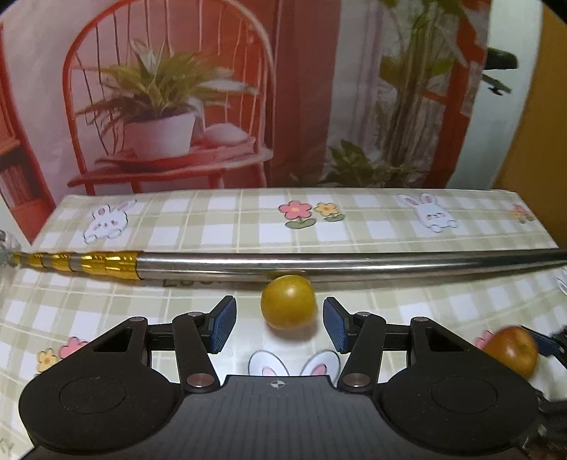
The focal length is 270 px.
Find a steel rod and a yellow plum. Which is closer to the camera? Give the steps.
Steel rod: pixel (319, 263), depth ≈ 22.9 cm
Yellow plum: pixel (288, 302), depth ≈ 18.7 cm
Compare the depths: 18.7 < 22.9
Closer: yellow plum
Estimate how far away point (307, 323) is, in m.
0.194
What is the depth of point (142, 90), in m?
0.368
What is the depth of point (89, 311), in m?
0.204
